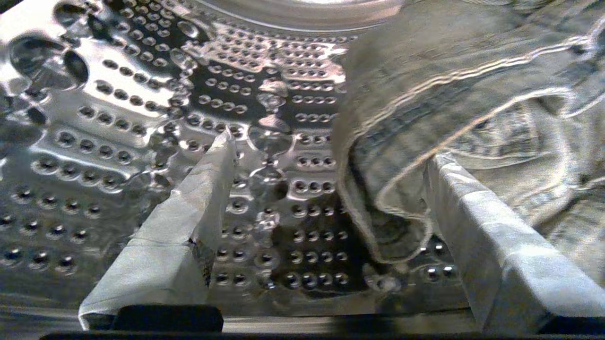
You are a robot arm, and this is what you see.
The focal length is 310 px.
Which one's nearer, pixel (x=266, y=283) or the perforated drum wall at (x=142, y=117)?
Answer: pixel (x=266, y=283)
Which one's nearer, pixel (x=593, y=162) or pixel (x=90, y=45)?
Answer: pixel (x=593, y=162)
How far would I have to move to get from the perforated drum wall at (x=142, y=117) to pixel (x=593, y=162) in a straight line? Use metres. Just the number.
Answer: 0.314
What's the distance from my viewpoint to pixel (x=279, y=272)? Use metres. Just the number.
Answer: 0.206
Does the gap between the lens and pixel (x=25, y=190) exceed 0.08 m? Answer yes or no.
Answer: yes
